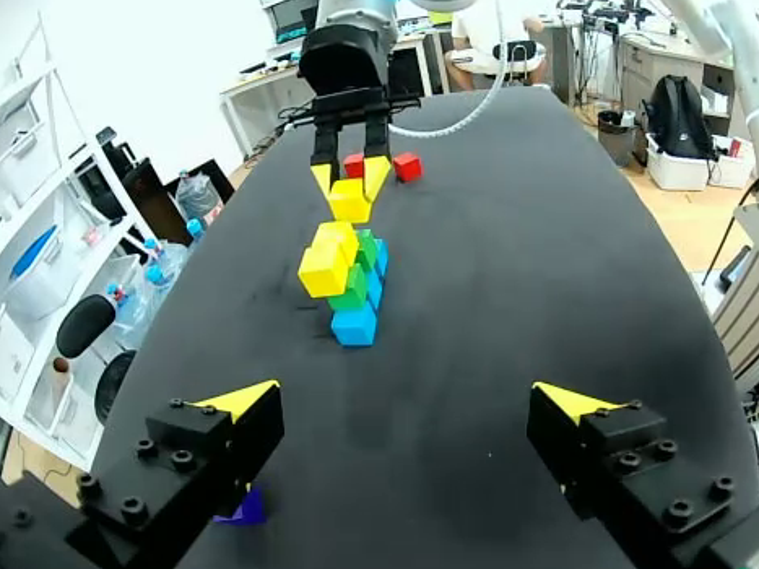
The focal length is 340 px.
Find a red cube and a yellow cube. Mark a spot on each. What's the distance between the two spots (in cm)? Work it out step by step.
Red cube: at (408, 165), depth: about 48.6 cm
Yellow cube: at (350, 207), depth: about 29.8 cm
Difference in the image plane: about 10.8 cm
Depth difference = 48.6 - 29.8 = 18.8 cm
Distance = sqrt(difference in the image plane^2 + depth difference^2) = sqrt(10.8^2 + 18.8^2) = 21.7 cm
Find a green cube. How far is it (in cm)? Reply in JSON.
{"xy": [353, 296], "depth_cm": 29.0}
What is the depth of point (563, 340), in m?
0.268
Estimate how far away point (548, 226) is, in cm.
37.2
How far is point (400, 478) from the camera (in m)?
0.215
